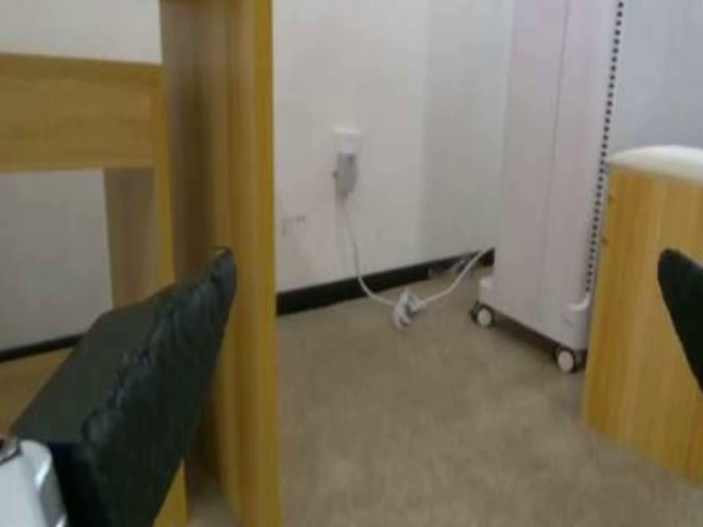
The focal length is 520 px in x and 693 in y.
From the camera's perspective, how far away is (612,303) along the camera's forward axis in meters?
0.95

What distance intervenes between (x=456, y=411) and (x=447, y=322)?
41.7 cm

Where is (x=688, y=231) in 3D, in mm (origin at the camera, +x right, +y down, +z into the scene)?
(578, -42, 825)

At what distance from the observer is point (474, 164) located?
5.850 feet

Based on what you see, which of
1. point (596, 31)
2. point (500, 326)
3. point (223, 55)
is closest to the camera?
point (223, 55)

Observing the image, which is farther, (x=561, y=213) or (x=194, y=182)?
(x=561, y=213)

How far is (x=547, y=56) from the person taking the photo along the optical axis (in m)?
1.15

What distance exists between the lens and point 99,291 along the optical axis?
124.1 centimetres

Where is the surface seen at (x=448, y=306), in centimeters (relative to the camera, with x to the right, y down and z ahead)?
(29.6, 9.8, 154.6)

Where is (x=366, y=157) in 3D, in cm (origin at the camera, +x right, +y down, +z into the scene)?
(4.9, -23.5, 154.4)

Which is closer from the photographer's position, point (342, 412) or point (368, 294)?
point (342, 412)

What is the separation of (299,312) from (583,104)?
0.85 m

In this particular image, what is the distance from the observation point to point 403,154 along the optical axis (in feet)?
5.29

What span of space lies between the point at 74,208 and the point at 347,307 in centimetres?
70.2

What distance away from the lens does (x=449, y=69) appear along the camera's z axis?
5.377 feet

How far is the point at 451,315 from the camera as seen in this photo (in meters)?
1.50

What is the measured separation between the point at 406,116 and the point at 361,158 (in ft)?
0.61

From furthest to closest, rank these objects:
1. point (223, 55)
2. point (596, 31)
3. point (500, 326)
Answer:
point (500, 326) → point (596, 31) → point (223, 55)

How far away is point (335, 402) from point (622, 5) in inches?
33.31

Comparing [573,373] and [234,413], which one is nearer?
[234,413]

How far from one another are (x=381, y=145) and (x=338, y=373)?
1.983 feet

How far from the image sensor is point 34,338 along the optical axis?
46.88 inches

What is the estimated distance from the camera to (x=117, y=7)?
3.793 feet
